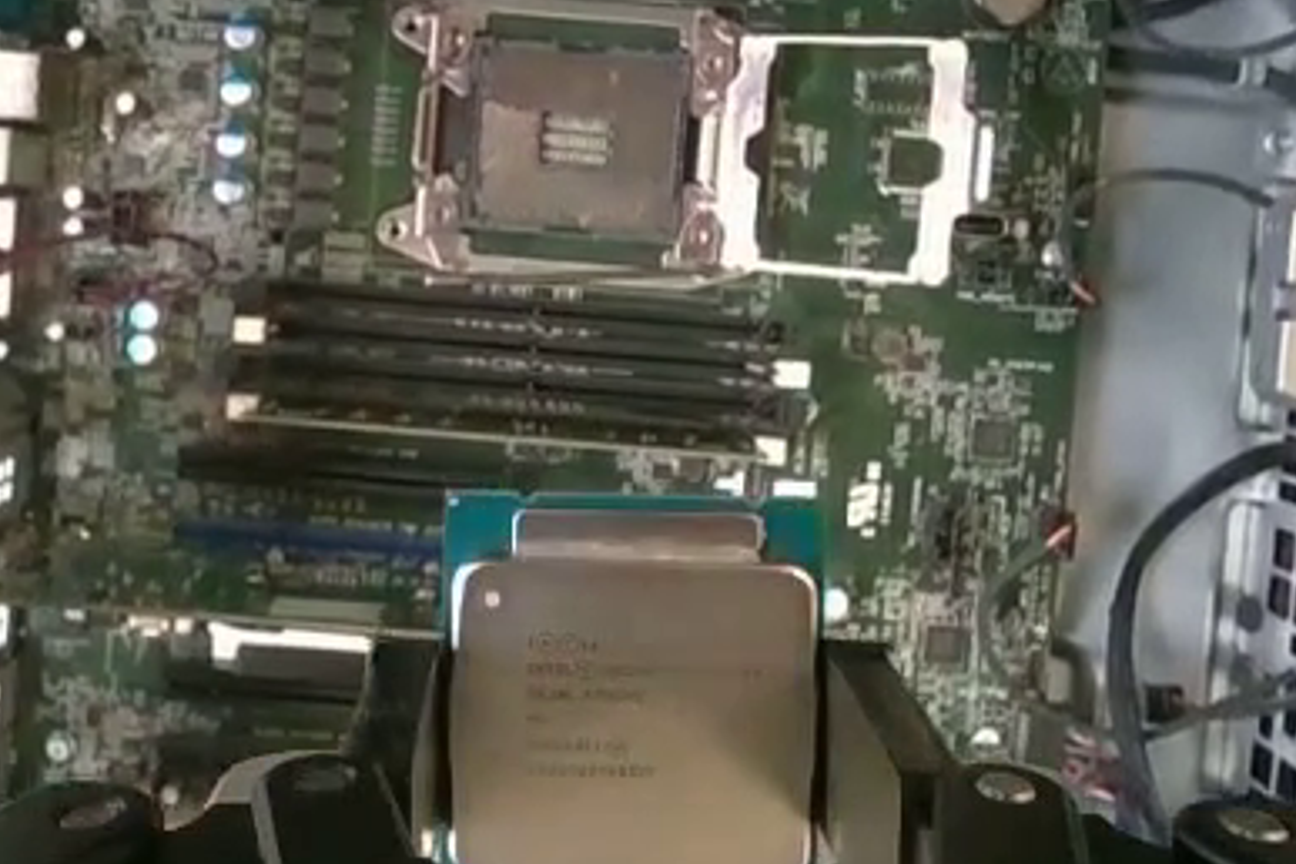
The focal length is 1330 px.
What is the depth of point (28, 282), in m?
0.35
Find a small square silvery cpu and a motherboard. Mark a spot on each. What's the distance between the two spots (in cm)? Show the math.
Small square silvery cpu: at (634, 634), depth ≈ 15.7 cm
Motherboard: at (514, 149), depth ≈ 35.8 cm
Difference in the image plane ≈ 8.0 cm
Depth difference = 35.8 - 15.7 = 20.1 cm
Distance = √(difference in the image plane² + depth difference²) = √(8.0² + 20.1²) = 21.6 cm
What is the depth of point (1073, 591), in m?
0.38
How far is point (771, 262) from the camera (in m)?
0.36
